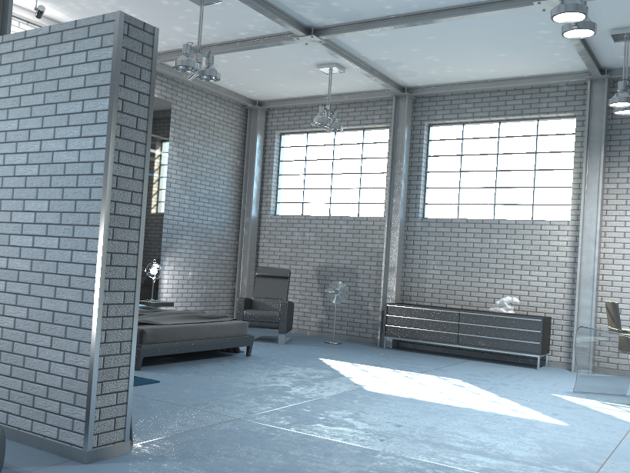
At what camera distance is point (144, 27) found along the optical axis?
3.92m

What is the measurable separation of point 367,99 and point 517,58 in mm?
2745

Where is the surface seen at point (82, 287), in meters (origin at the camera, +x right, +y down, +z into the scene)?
(-1.30, 0.28, 3.77)

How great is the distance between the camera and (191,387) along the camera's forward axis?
6.07 m

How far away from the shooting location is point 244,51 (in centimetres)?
928

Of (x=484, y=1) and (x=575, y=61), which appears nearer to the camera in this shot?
(x=484, y=1)

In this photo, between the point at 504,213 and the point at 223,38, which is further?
the point at 504,213

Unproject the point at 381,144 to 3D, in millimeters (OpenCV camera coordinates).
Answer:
(1092, -1498, 11246)

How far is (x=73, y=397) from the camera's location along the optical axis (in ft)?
12.3

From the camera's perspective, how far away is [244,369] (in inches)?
287

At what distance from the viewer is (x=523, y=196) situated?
32.9ft

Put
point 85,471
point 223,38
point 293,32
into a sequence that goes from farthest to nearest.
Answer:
point 223,38 > point 293,32 > point 85,471

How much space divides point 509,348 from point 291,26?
505 cm

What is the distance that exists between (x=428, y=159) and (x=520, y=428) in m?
6.03

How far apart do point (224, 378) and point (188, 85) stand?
227 inches

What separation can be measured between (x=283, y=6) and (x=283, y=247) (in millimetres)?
5084

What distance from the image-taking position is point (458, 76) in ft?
32.4

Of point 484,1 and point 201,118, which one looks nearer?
point 484,1

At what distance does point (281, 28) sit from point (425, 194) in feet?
12.3

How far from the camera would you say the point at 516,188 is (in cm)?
1008

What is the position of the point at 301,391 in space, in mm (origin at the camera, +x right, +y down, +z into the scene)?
(-128, 1426, 6240)

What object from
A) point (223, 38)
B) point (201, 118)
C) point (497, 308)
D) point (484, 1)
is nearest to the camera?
point (484, 1)

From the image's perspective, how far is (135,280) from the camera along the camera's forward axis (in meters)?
3.92
